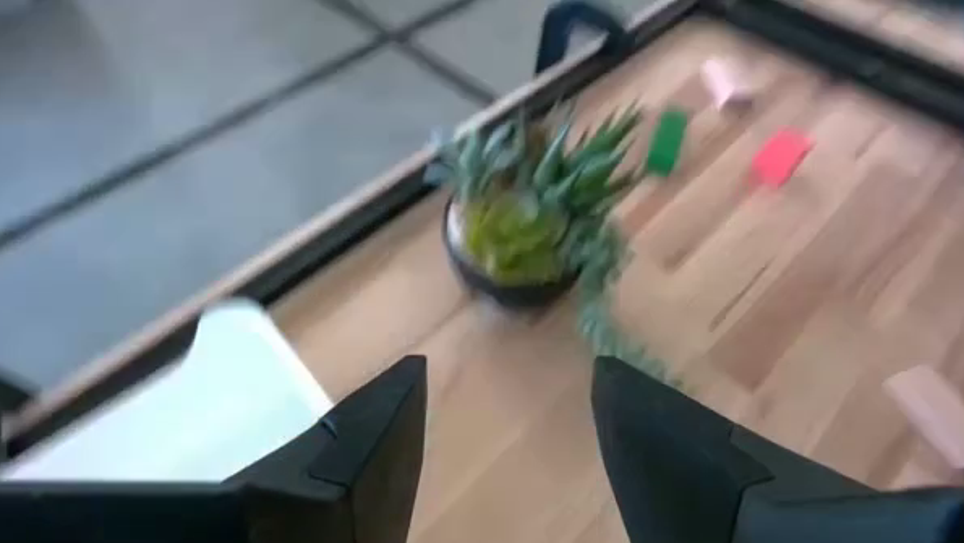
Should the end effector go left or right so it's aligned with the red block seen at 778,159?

Right, judging by the image.

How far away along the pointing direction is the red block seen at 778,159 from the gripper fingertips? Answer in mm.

It's 356 millimetres.

